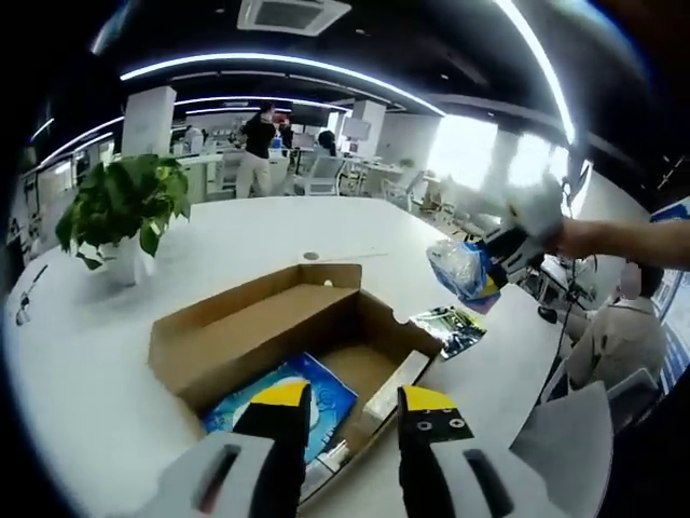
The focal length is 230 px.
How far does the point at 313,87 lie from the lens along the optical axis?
387.3cm

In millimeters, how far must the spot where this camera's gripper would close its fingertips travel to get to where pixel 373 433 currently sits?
153

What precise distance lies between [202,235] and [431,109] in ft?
17.051

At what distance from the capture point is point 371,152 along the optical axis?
4985 millimetres

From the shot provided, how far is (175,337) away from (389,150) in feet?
19.790

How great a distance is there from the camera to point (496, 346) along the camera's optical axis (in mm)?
418

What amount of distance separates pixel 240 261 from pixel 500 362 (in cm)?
62.9

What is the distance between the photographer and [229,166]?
2254 mm

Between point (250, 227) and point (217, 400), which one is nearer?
point (217, 400)

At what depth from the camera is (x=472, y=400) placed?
0.986 feet

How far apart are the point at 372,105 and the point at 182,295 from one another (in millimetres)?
5857

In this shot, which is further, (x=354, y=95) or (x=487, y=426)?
(x=354, y=95)

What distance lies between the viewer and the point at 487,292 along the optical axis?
0.860 feet

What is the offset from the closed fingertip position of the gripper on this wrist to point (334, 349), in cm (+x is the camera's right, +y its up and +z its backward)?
(-3.0, -5.6, -22.1)

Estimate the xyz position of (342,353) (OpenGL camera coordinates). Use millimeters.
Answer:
(-20, -112, -341)

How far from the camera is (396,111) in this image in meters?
4.624

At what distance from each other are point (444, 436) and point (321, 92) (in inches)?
250.52

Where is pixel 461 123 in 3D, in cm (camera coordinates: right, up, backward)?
(222.0, 327.7, -349.2)

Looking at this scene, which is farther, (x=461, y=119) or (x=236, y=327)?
(x=461, y=119)

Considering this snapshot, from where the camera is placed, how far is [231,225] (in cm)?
64.9

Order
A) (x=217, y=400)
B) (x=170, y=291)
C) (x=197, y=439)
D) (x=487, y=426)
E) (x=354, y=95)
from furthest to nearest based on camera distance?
(x=354, y=95)
(x=170, y=291)
(x=487, y=426)
(x=217, y=400)
(x=197, y=439)

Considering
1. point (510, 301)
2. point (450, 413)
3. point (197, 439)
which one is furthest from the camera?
point (510, 301)

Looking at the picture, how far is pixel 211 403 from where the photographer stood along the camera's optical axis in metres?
0.190

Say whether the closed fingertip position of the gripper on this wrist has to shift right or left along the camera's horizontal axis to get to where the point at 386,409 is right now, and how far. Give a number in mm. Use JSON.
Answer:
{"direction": "right", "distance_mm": 36}

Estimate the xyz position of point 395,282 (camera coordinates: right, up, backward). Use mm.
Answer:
(98, -3, -550)

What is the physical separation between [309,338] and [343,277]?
0.121 metres

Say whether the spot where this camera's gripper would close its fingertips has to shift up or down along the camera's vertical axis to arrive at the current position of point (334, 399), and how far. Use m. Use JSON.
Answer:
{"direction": "down", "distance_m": 0.095}
